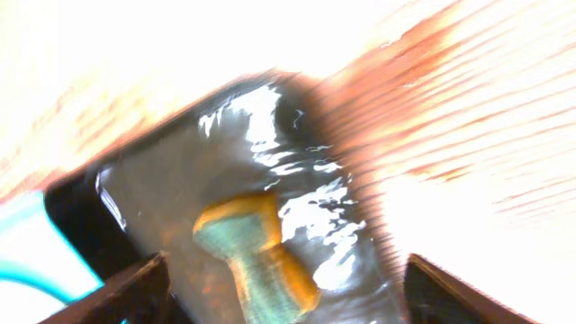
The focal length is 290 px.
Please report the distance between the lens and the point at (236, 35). 17 cm
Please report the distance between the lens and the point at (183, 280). 25 cm
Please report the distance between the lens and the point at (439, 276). 7 cm
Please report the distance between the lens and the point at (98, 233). 23 cm
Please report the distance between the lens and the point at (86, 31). 18 cm
